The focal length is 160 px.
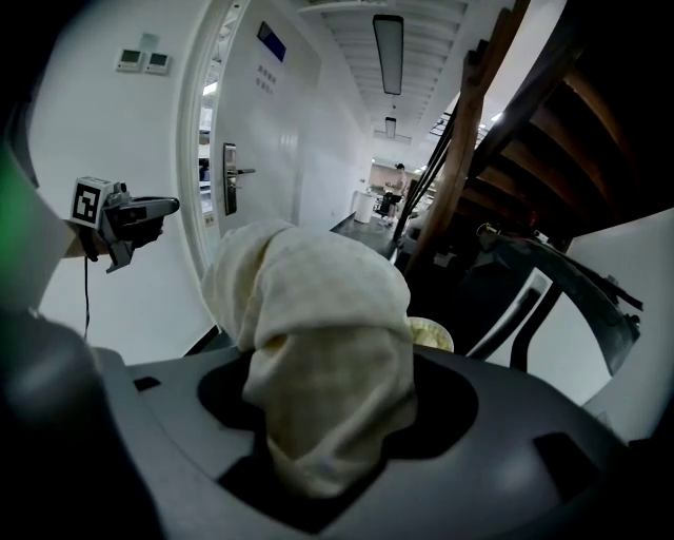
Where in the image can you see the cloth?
(315, 315)

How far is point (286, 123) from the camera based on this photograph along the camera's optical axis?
854 millimetres

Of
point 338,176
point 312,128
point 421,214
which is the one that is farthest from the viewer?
point 338,176

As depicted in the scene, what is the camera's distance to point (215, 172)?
52.8 cm

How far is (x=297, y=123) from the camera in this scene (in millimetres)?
965

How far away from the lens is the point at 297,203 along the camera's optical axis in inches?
57.57

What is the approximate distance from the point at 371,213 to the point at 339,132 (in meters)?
2.432

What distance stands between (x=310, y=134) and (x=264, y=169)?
0.715m

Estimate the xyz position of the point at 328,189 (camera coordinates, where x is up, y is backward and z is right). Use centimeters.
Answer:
(105.4, -212.7, -10.6)

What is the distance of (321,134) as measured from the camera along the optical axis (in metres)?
1.391

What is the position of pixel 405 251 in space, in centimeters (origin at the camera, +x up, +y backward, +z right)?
(12.7, -159.1, 74.5)

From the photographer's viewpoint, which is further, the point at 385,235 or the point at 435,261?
the point at 385,235

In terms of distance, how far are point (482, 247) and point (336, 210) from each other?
8.501 feet

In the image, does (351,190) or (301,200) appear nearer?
(301,200)

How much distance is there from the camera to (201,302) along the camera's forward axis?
77.6 centimetres

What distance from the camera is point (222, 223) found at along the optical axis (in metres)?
0.670

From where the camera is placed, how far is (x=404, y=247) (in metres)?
1.600

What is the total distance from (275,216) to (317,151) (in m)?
0.904
